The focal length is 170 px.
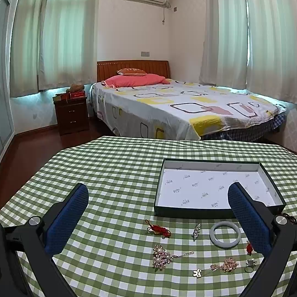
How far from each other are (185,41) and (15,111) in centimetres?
293.4

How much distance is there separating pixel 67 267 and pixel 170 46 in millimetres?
3317

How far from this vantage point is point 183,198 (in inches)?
16.31

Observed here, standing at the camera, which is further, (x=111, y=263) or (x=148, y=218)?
(x=148, y=218)

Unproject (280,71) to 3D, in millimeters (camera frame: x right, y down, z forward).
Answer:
(1360, -774, 1201)

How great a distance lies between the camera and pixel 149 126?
1.052 m

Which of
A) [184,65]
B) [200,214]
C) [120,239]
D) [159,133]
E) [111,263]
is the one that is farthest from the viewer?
[184,65]

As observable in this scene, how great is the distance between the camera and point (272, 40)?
1.157 metres

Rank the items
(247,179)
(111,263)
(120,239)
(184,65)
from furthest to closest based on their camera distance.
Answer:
1. (184,65)
2. (247,179)
3. (120,239)
4. (111,263)

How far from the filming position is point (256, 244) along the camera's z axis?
6.4cm

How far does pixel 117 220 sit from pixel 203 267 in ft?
0.690

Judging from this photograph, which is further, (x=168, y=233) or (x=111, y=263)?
(x=168, y=233)

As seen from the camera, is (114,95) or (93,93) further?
(93,93)

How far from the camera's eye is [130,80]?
7.156 ft

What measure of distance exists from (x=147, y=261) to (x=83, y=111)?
2188 millimetres

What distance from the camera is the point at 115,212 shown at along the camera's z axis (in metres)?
0.379

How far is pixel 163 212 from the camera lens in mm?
353

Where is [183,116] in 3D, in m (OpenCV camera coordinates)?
(0.174, -0.161, 0.826)

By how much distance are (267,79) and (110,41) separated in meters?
2.321

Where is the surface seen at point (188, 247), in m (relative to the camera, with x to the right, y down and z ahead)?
(0.075, 0.196, 0.284)

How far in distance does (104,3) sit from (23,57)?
1.512 meters

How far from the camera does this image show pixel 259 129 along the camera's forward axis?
44.98 inches

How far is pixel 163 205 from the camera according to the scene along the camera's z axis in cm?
39.5
